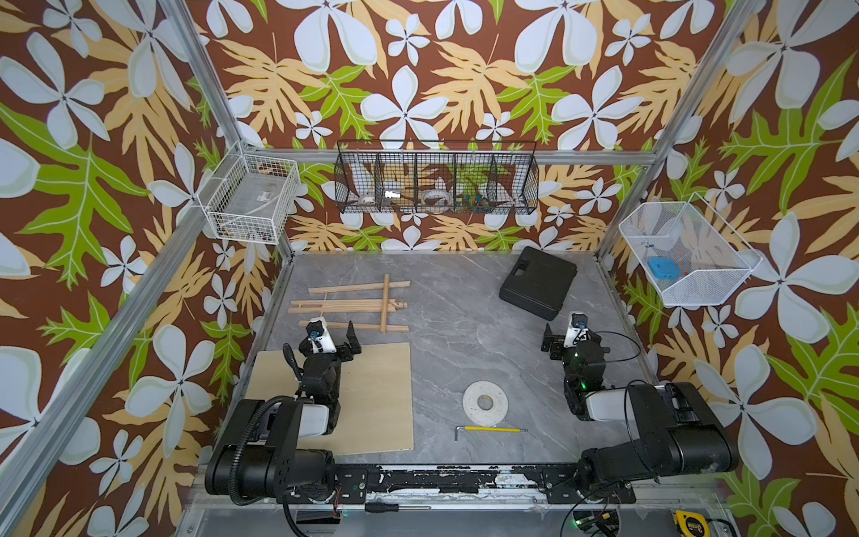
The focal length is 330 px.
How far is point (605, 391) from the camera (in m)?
0.640
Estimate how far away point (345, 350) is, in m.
0.799
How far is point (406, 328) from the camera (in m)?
1.010
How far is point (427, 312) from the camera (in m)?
1.067
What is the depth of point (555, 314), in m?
1.023
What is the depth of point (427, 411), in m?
0.870
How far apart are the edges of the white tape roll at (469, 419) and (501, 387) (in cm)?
12.3
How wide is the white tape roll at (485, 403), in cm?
11.3
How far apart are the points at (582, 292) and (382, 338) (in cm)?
70.4
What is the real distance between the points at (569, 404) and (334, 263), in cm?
89.2
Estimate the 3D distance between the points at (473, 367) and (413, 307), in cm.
27.7
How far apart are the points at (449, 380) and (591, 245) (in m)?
0.776
